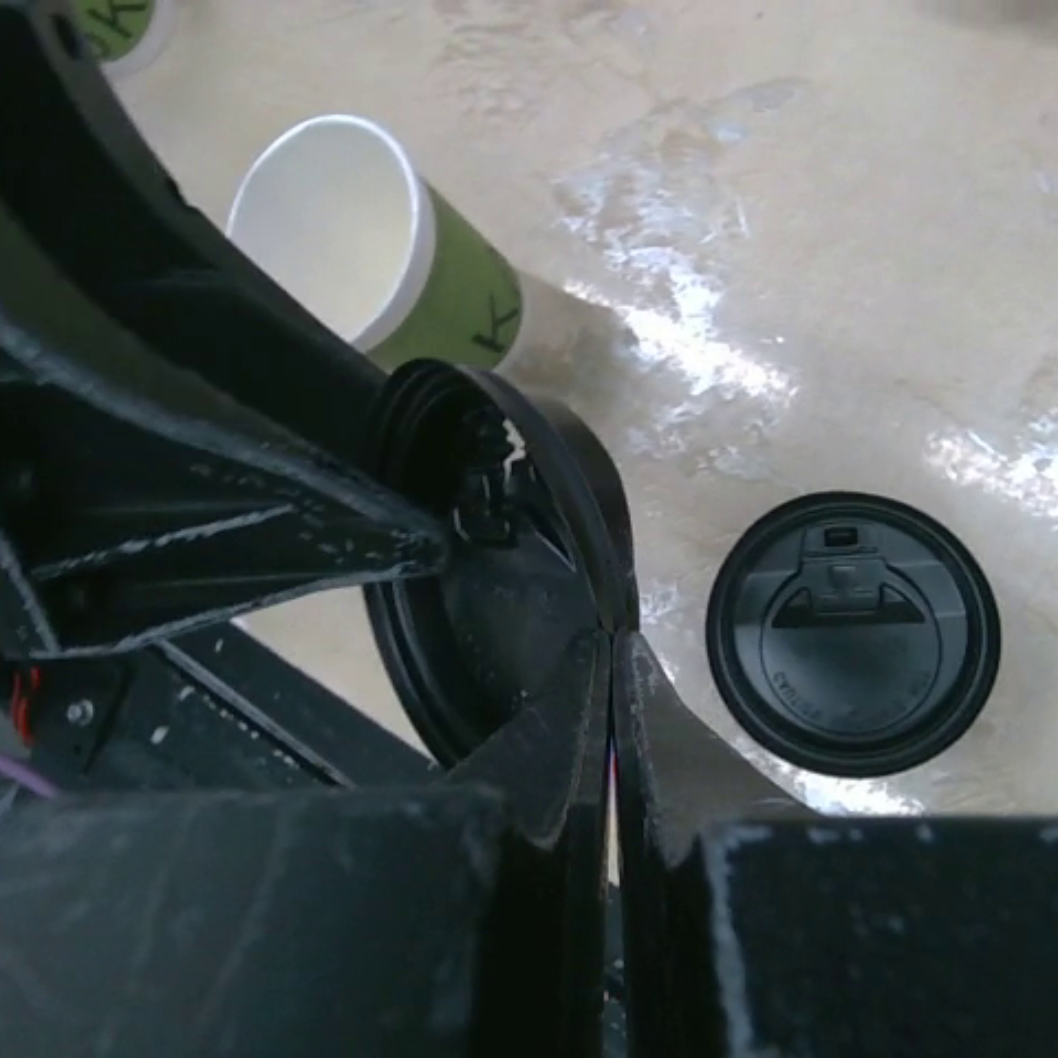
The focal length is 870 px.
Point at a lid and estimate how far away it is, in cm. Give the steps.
Position in the image: (851, 611)
Edges: (708, 633), (999, 633)
Span in the image = 999 - 708 = 291 px
Physical span ~ 9.1 cm
Distance = focal length * physical span / span in the image = 870 * 9.1 / 291 = 27.2 cm
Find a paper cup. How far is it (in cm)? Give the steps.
Position in the image: (336, 219)
Edges: (268, 150), (501, 356)
Span in the image = sqrt((501 - 268)**2 + (356 - 150)**2) = 311 px
Physical span ~ 11.7 cm
Distance = focal length * physical span / span in the image = 870 * 11.7 / 311 = 32.7 cm
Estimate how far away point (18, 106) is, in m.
0.152
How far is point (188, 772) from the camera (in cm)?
45.7
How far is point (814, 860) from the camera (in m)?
0.032
